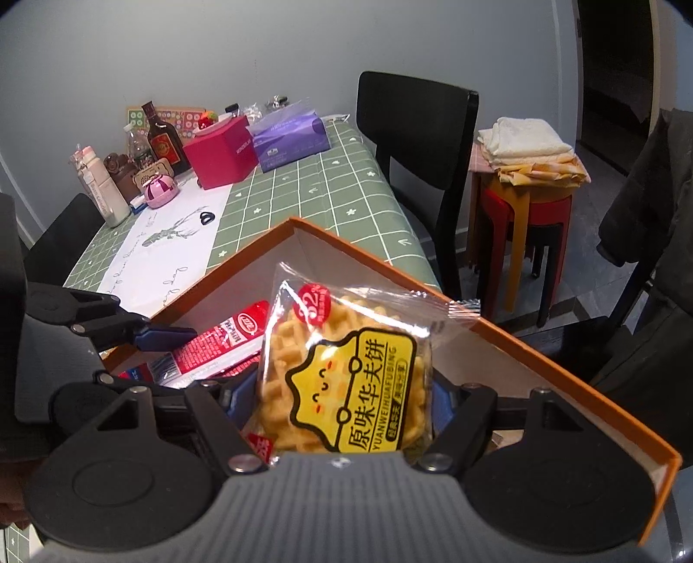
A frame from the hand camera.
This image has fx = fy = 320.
### does the point at (x=565, y=128) sit further than 70 cm away from the lens
Reply YES or NO.
YES

### Depth estimate for the point at (x=236, y=93), please.
About 75.1 cm

### distance from camera to the point at (x=332, y=264)?
About 23.8 cm

### From where this photo was taken, how far away is the point at (x=328, y=238)?
About 21.8 cm

### Please report the distance between the lens and the point at (x=525, y=372).
About 13.1 cm

### Pick the nearer of the point at (x=519, y=417) and the point at (x=245, y=204).
The point at (x=519, y=417)

